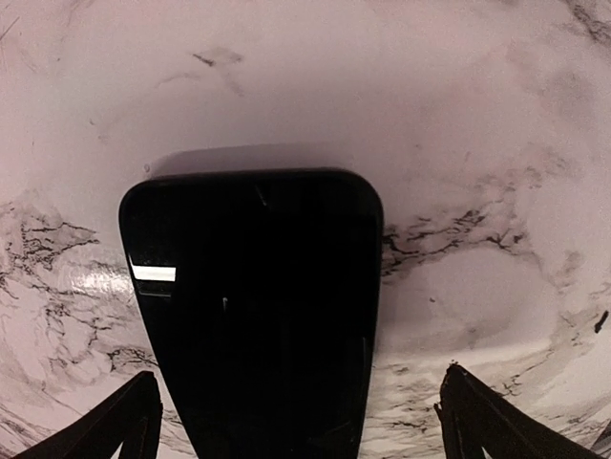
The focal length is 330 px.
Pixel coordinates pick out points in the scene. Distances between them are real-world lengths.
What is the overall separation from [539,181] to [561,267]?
0.123 feet

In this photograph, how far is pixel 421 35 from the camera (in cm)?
7.4

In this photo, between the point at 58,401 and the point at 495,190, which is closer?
the point at 495,190

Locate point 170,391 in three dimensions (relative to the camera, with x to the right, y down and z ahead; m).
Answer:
(-0.048, 0.061, 0.107)

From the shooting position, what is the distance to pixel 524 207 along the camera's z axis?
0.089 meters

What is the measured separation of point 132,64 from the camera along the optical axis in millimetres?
78

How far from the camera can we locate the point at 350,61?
7.8cm

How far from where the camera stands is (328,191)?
80 millimetres

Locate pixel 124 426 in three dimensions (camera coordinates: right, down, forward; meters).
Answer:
(-0.047, 0.054, 0.070)

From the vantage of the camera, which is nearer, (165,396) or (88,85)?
(88,85)

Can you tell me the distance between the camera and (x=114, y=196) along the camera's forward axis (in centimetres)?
9.0

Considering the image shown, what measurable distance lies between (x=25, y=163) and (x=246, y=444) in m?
0.138

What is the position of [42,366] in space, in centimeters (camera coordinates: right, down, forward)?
(-12.4, 6.8, 11.6)

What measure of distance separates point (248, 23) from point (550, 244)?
0.391ft

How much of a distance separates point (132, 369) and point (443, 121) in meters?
0.140

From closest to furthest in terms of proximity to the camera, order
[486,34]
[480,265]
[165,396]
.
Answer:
[486,34], [480,265], [165,396]

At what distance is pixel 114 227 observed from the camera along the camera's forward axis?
0.305ft

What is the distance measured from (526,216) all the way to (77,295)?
0.159 m

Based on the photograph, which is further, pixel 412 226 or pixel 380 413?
pixel 380 413

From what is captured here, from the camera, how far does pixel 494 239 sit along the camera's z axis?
92mm

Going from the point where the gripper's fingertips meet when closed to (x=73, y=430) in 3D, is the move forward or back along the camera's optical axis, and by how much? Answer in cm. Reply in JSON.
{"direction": "back", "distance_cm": 3.8}

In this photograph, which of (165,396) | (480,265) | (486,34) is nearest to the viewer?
(486,34)

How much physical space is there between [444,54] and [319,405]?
0.389ft

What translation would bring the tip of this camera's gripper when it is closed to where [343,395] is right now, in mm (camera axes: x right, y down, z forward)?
(15, 6, 9)

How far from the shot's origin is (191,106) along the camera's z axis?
82 millimetres

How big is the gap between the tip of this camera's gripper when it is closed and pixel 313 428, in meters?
0.030

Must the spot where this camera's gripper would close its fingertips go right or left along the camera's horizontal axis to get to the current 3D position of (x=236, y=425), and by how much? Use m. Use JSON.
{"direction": "left", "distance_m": 0.025}
